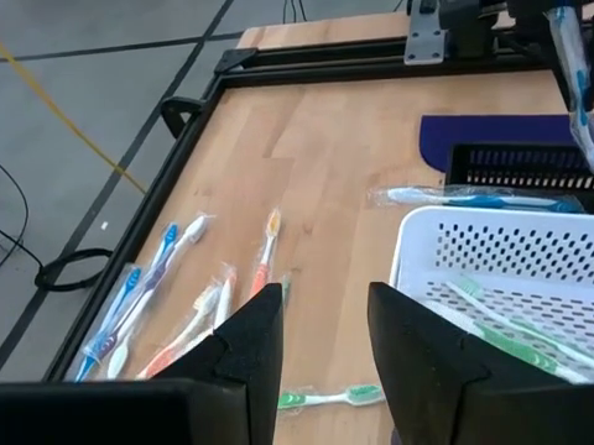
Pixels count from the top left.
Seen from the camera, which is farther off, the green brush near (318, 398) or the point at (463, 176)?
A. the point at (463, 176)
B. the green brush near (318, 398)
A
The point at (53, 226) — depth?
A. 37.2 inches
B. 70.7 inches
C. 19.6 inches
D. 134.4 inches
B
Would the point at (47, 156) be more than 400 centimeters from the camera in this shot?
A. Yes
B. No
B
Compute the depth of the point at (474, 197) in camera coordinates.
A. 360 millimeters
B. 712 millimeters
A
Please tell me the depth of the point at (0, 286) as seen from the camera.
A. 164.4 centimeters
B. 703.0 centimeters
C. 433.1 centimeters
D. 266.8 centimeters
A
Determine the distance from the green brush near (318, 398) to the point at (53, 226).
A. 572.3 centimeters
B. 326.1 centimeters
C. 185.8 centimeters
C
